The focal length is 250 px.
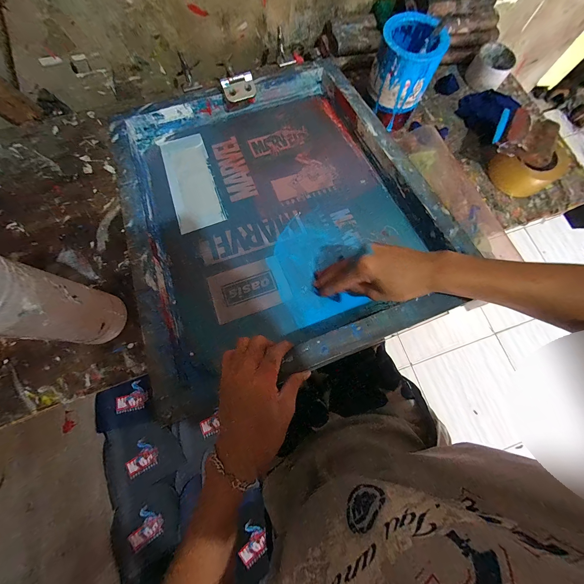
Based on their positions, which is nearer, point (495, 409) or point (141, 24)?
point (141, 24)

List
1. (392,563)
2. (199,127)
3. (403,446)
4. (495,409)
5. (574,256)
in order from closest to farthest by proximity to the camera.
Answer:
(392,563), (403,446), (199,127), (495,409), (574,256)

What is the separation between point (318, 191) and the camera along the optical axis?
1.468 feet

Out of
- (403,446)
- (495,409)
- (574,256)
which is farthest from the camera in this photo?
(574,256)

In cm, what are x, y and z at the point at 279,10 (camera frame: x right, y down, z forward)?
(-2.7, -58.0, 52.4)

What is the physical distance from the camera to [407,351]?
1.08m

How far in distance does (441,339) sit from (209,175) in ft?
3.58

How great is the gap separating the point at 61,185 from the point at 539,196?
37.05 inches

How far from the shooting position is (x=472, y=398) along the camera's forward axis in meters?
1.04

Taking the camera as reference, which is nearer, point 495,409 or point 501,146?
point 501,146

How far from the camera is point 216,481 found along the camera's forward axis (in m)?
0.27

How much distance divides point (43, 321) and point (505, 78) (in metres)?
0.95

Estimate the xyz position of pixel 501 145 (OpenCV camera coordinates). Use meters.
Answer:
(0.381, -0.267, 0.464)

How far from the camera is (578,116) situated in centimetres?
141.5

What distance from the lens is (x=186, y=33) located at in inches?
19.71

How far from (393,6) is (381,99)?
295 millimetres

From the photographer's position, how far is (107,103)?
0.56 meters

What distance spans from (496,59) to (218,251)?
0.75m

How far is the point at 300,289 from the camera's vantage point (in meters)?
0.38

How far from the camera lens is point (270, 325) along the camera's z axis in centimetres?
35.9

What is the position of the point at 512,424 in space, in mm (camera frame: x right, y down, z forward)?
(873, 527, 1010)

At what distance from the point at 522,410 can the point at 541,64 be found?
4.317 ft

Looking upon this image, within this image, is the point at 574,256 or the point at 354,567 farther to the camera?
the point at 574,256
